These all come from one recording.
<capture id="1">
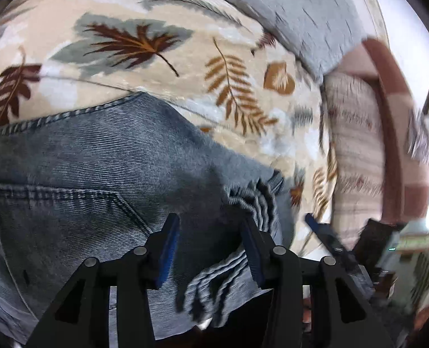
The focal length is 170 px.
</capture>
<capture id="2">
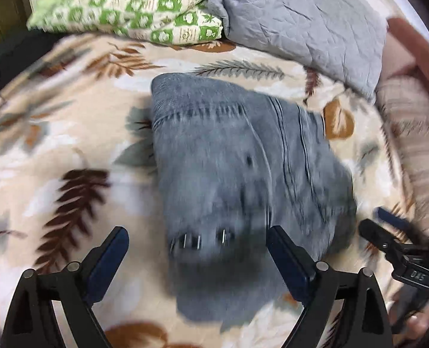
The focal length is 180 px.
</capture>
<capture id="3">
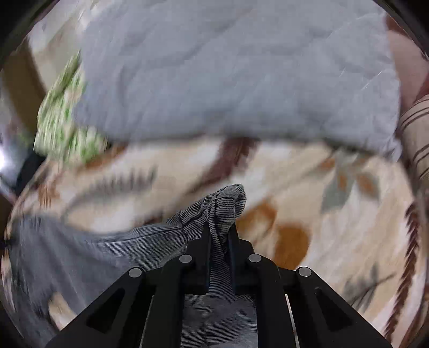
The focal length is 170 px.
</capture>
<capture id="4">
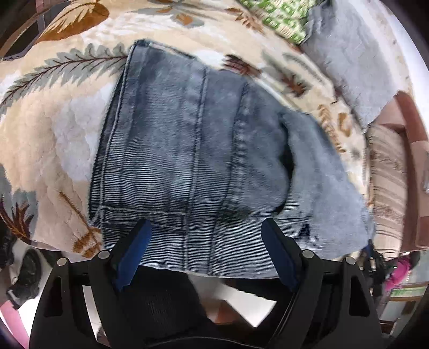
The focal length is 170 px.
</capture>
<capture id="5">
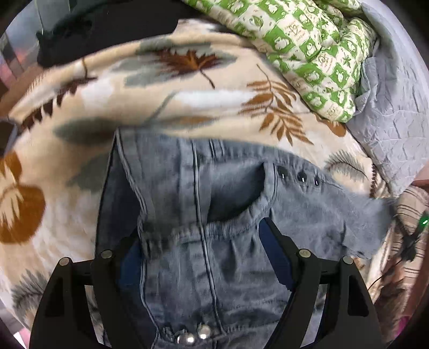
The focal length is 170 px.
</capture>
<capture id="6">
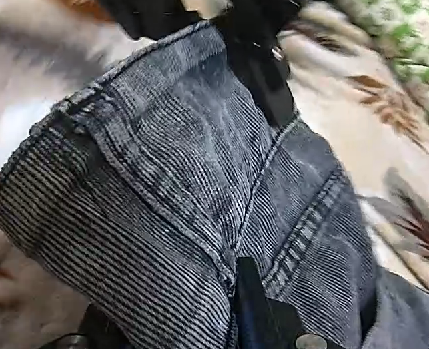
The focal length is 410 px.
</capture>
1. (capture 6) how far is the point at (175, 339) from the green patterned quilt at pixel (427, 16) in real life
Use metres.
0.582
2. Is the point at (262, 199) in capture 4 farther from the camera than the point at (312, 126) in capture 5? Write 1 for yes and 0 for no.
0
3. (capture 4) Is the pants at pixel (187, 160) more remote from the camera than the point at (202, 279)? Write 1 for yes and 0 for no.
0
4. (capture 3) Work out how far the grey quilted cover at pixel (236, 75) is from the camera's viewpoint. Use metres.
0.165
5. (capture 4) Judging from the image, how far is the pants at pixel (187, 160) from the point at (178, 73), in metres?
0.070
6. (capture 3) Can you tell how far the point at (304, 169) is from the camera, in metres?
0.190
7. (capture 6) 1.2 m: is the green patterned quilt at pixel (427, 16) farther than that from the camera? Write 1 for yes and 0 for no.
0
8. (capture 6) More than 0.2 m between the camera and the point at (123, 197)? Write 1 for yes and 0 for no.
0
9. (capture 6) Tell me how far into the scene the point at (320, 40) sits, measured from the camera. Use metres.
0.527
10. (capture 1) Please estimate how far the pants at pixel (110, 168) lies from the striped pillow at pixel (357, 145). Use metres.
0.718
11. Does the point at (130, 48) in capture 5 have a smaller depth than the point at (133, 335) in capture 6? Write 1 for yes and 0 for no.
0
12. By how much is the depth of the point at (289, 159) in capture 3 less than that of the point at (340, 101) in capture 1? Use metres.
0.306
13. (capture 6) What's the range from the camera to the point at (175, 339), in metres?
0.089
